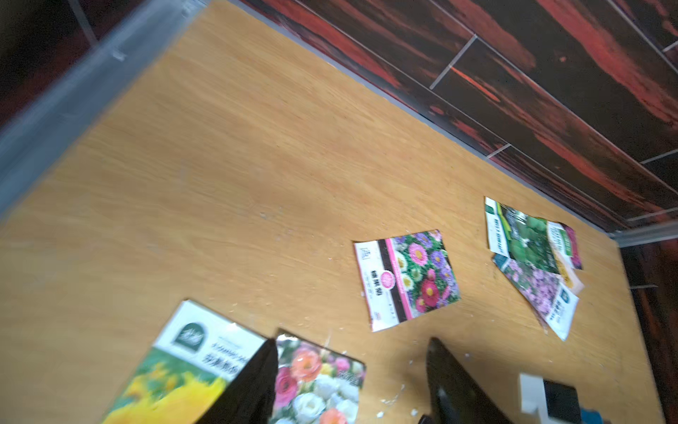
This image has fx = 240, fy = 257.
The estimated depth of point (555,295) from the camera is 45.8 cm.
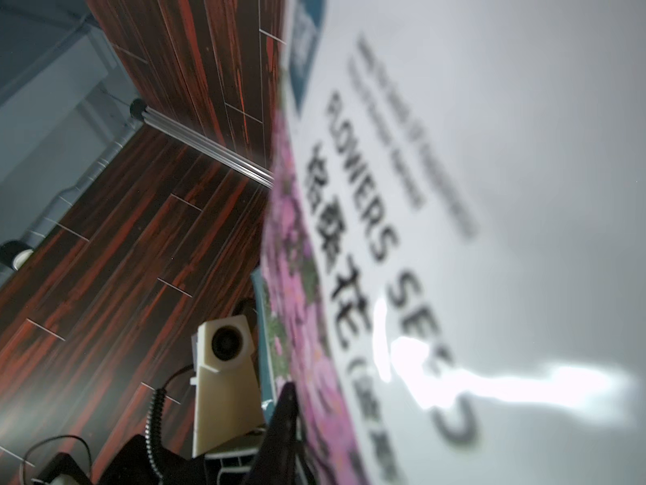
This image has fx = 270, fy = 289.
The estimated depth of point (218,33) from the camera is 49.5 cm.
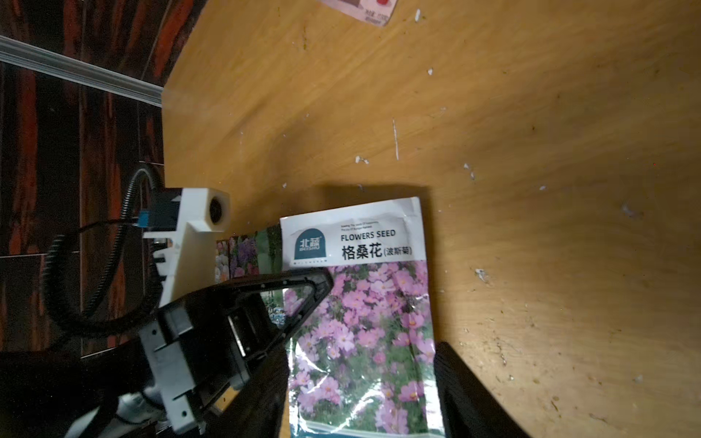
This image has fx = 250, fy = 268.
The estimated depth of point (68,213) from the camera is 58.4 cm.
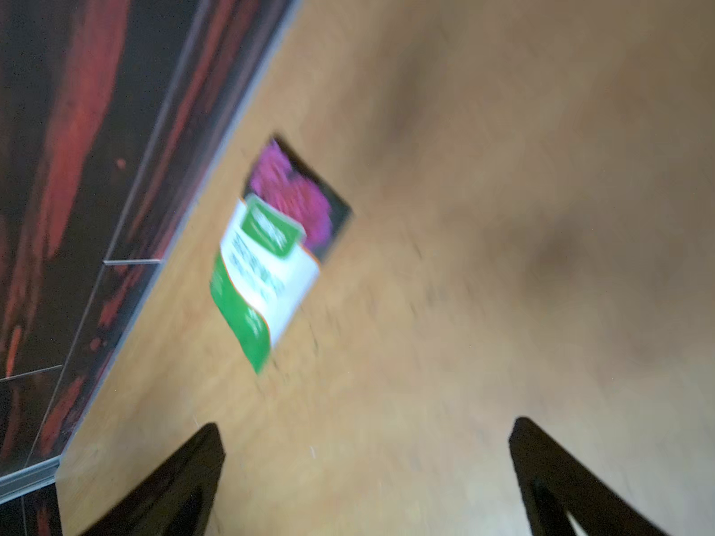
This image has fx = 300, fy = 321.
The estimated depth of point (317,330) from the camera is 20.8 cm.
